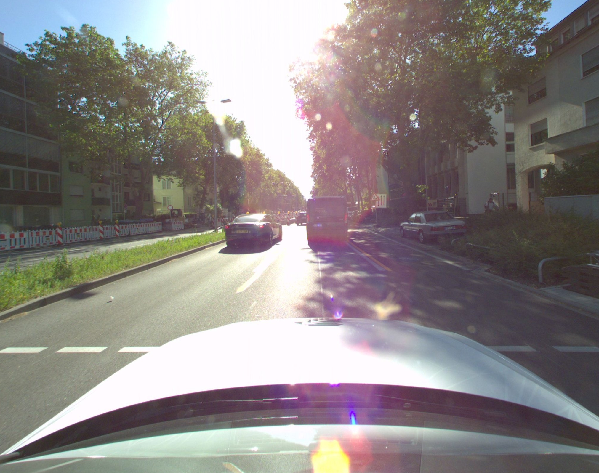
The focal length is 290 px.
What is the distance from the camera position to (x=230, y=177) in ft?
179

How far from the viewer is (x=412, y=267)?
296 inches

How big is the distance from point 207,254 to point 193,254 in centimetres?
48

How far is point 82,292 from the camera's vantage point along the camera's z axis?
5942 millimetres

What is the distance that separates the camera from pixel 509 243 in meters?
7.32

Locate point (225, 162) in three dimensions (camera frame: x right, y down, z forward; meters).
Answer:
(-11.36, -11.48, 44.52)

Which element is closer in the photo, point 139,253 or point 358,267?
point 358,267

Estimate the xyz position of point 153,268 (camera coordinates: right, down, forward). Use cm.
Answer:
(-404, 83, 837)

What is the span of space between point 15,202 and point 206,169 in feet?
80.2

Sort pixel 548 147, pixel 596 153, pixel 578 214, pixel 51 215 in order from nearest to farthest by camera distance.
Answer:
1. pixel 578 214
2. pixel 596 153
3. pixel 548 147
4. pixel 51 215

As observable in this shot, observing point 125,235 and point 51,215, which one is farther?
point 51,215

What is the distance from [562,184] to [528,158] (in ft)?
32.0

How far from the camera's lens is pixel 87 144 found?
2496 centimetres

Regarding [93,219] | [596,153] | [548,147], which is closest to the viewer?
[596,153]

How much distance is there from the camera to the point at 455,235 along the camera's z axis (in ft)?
36.2

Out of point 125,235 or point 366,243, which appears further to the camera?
point 125,235

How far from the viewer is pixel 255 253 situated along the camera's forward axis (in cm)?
1078

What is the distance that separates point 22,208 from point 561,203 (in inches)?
1605

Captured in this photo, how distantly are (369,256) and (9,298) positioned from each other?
842 centimetres

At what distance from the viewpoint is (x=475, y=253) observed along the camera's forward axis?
826 centimetres

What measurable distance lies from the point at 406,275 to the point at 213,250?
783cm

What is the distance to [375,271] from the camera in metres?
7.23

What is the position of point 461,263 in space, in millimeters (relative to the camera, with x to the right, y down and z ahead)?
(4693, 742, 8157)
